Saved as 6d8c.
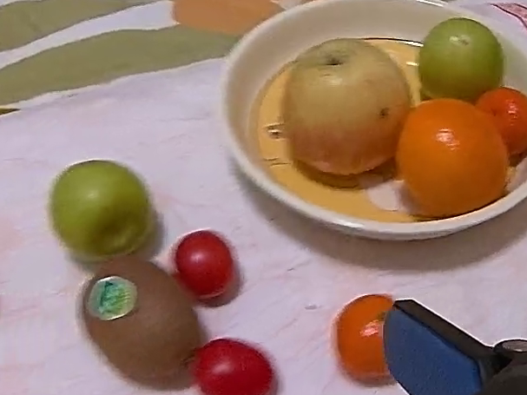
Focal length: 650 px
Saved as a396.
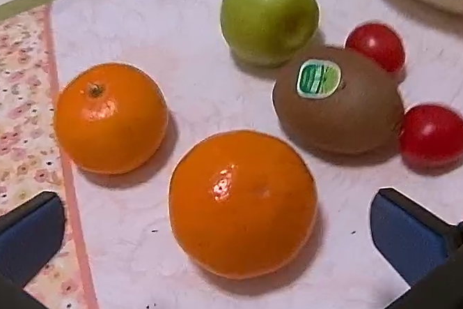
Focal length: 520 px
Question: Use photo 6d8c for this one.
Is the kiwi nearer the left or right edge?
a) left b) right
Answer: a

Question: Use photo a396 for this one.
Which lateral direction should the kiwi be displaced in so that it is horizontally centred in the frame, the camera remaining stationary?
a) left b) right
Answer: a

